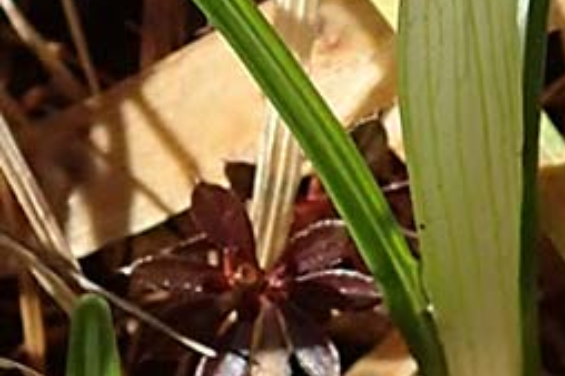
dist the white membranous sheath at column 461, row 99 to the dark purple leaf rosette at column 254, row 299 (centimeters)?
3.2 cm
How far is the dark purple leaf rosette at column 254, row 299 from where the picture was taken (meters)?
0.209 m
